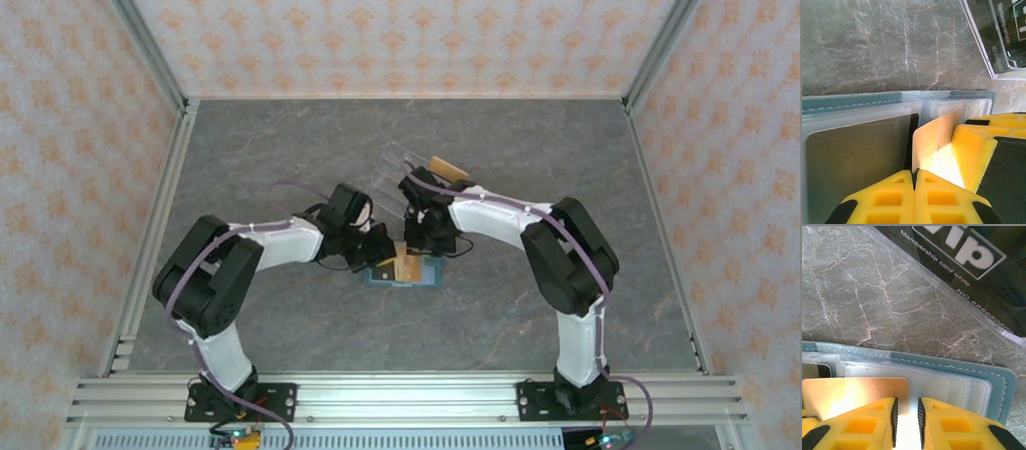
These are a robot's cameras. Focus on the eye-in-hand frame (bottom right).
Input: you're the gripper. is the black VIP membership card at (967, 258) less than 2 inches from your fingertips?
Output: no
